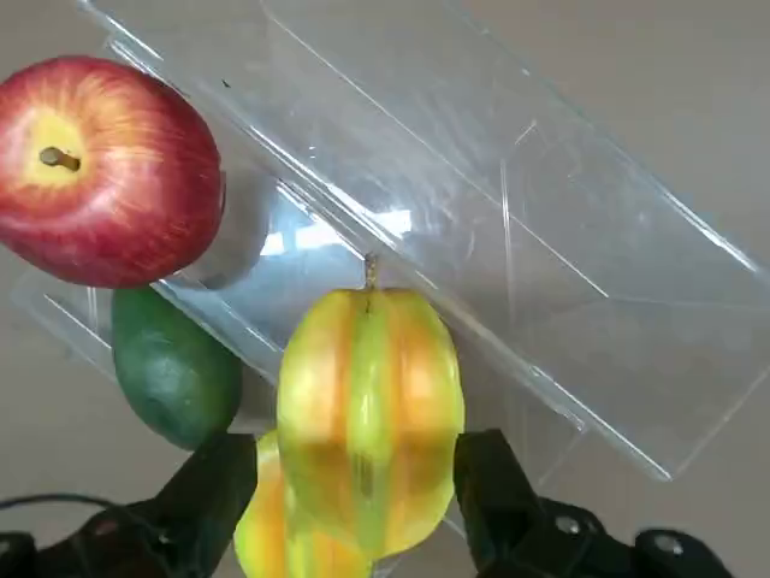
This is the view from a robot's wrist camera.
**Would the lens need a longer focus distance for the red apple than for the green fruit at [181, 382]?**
no

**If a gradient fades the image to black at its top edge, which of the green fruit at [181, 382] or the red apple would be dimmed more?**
the red apple

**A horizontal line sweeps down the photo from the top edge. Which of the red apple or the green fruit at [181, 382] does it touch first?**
the red apple

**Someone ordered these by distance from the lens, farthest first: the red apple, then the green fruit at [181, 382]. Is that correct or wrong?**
wrong

